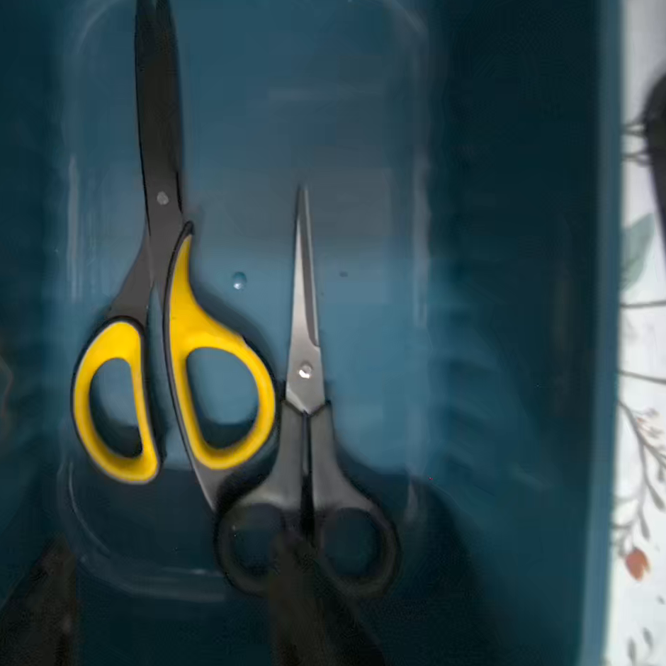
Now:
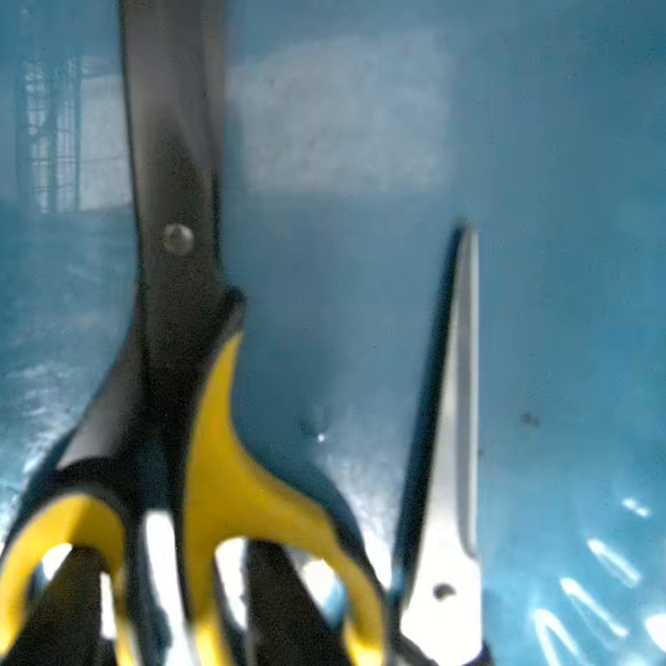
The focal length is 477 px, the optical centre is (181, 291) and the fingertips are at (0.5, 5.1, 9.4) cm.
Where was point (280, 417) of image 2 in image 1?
[218, 281]
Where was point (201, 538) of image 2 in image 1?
[177, 344]
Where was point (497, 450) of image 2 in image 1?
[329, 291]
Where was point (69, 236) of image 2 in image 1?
[117, 204]
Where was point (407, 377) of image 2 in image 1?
[278, 257]
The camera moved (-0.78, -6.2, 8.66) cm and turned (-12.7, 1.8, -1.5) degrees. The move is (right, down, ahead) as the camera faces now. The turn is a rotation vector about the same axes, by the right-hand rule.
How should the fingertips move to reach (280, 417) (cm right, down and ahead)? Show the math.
Same point in image 1: (218, 281)
Lens distortion: small
Without the rotation = (218, 281) rotated by (12.7, -1.8, 1.5) degrees = (205, 174)
Parallax in y = 174 - 417 = -243 px
Pixels from centre = 174 - 291 = -117 px
Depth = (focal length × move down - pixels from centre × move ahead) / parallax = (477 × (-6.2) - (-117) × 8.66) / (-243) = (-2957.4 - (-1013.22)) / (-243) = -1944.18 / (-243) = 8.0 cm
Right of the camera = (x - centre x) × depth / focal length = (280 - 181) × 8.0 / 477 = 1.7 cm
Down from the camera = (y - centre y) × depth / focal length = (417 - 291) × 8.0 / 477 = 2.1 cm
From the fingertips = (right, down, depth) - fingertips = (1.7, 2.1, 8.0) - (0.5, 5.1, 9.4) = (1.2, -3.0, -1.4) cm
Would the fingertips close on that exact spot? no
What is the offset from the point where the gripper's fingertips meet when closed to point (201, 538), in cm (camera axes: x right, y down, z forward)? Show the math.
Same point in image 1: (177, 344)
Lens distortion: small
Without the rotation = (177, 344) rotated by (12.7, -1.8, 1.5) degrees = (162, 238)
Parallax in y = 238 - 538 = -300 px
Pixels from centre = 238 - 291 = -53 px
Depth = (focal length × move down - pixels from centre × move ahead) / parallax = (477 × (-6.2) - (-53) × 8.66) / (-300) = (-2957.4 - (-458.98)) / (-300) = -2498.42 / (-300) = 8.3 cm
Right of the camera ≈ 0.4 cm
Down from the camera ≈ 4.0 cm
From the fingertips = (right, down, depth) - fingertips = (0.4, 4.0, 8.3) - (0.5, 5.1, 9.4) = (-0.1, -1.1, -1.1) cm
Would the fingertips close on that exact spot? maybe
